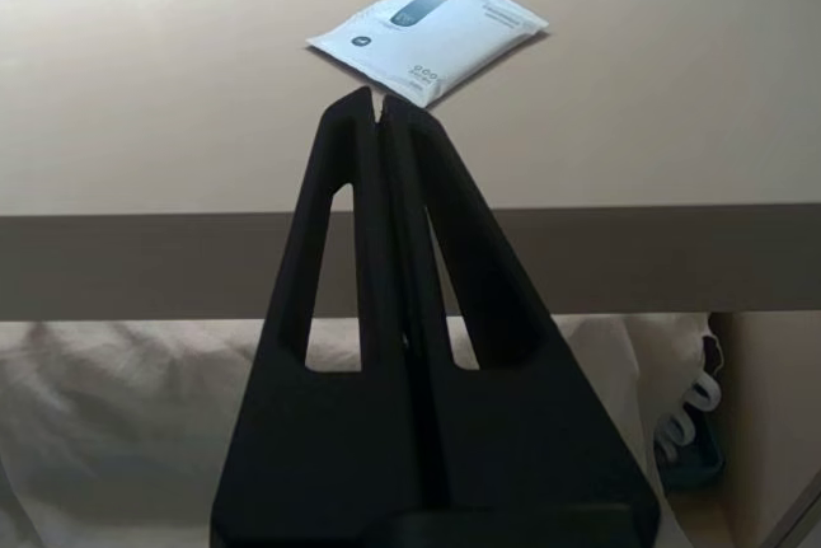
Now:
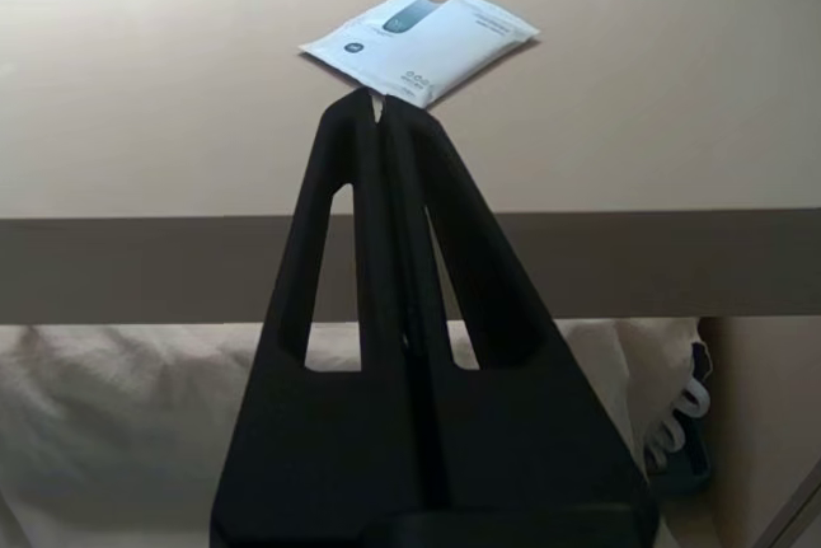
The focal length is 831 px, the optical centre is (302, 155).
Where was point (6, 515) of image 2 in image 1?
[16, 509]
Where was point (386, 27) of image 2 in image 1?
[394, 20]
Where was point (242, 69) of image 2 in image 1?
[248, 63]
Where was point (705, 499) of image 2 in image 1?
[716, 492]
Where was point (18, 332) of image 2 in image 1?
[26, 327]
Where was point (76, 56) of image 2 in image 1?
[82, 51]
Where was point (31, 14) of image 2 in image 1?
[36, 9]
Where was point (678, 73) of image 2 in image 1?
[690, 65]
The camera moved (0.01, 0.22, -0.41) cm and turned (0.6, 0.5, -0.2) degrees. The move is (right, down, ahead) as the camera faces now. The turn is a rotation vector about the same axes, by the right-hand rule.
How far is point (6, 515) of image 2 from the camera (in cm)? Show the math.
In image 1: (16, 509)
Lens distortion: small
Corrected for the turn = (16, 509) rotated by (-0.6, -0.5, 0.2) degrees = (5, 519)
Disparity in y = 519 - 515 = 4 px, too small to triangulate
Estimated depth ≈ 81.6 cm
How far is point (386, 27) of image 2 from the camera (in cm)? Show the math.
In image 1: (394, 20)
Lens distortion: small
Corrected for the turn = (394, 20) rotated by (-0.6, -0.5, 0.2) degrees = (387, 29)
Disparity in y = 29 - 27 = 2 px, too small to triangulate
Estimated depth ≈ 56.2 cm
